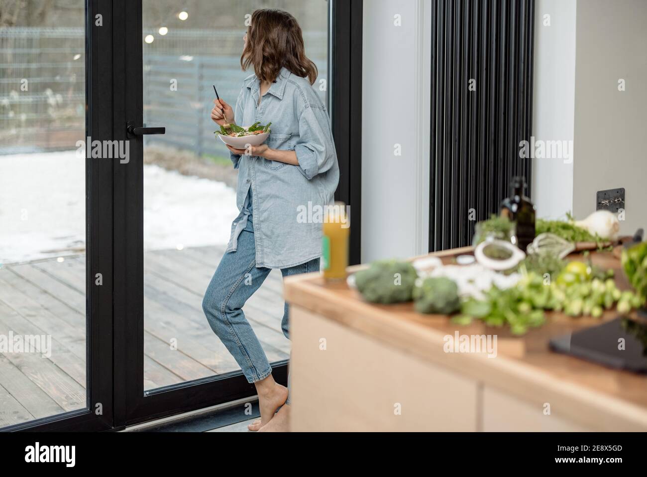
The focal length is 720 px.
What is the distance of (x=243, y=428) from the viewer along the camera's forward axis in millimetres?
2924

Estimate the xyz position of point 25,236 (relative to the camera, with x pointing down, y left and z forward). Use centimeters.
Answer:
(-1, 109, 265)

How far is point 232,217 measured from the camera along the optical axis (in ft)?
10.3

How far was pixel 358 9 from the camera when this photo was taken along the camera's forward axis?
3.33 meters

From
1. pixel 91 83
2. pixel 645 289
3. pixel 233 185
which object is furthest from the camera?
pixel 233 185

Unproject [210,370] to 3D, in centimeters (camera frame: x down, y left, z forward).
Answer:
(57, 49, 314)

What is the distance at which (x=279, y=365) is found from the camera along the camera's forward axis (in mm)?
3273

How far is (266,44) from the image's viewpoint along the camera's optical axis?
8.95 ft

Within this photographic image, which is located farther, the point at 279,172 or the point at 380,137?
the point at 380,137

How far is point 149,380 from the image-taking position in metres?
2.97

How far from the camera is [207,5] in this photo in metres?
2.95

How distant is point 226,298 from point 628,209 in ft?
6.12

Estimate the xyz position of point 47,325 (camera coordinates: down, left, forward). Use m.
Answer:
(0.33, 1.04, 2.74)

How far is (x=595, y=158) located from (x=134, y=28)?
195 cm

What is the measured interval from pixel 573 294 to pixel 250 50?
5.65 feet

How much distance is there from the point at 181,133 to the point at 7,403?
1219mm

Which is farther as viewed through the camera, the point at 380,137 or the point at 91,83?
the point at 380,137

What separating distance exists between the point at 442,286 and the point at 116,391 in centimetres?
184

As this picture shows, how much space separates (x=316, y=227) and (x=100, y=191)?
825 mm

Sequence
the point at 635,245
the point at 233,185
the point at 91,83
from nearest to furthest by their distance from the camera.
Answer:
1. the point at 635,245
2. the point at 91,83
3. the point at 233,185

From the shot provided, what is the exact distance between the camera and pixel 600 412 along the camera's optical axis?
1.02 metres

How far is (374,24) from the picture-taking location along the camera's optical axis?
11.0 feet
